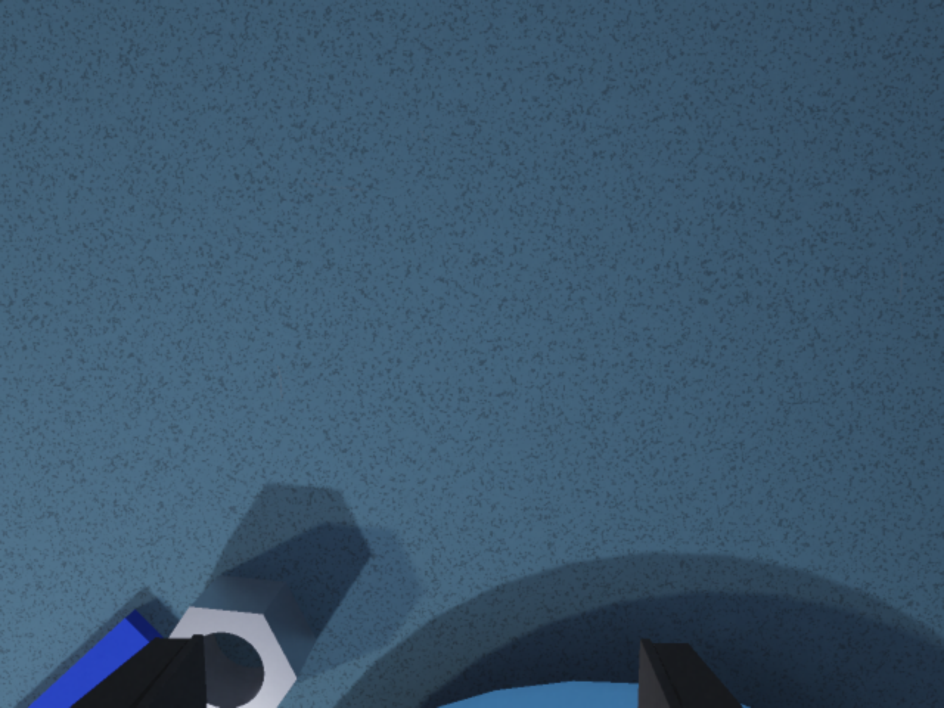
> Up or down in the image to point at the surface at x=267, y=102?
up
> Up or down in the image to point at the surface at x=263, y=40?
up
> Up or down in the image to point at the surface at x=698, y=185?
up
